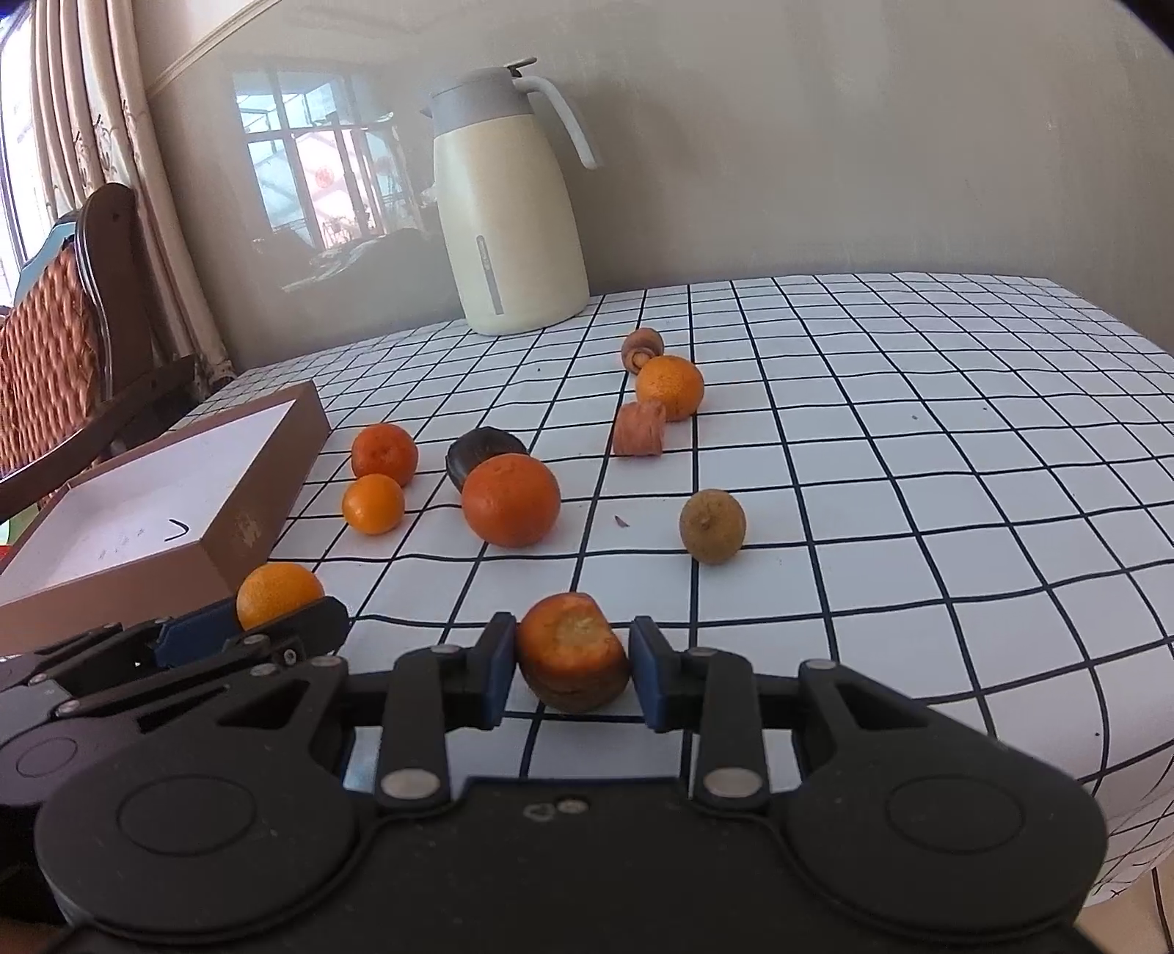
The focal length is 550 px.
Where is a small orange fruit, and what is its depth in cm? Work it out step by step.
Location: (666, 379)
Edge pixels: (642, 366), (699, 404)
Size in pixels = sqrt((699 - 642)^2 + (404 - 366)^2) = 69 px
Physical size: about 3.9 cm
Depth = focal length * physical size / size in pixels = 550 * 3.9 / 69 = 31.1 cm
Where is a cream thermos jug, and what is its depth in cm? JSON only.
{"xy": [507, 220], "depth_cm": 46.2}
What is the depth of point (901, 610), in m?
0.170
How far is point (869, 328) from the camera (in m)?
0.407
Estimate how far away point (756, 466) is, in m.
0.265
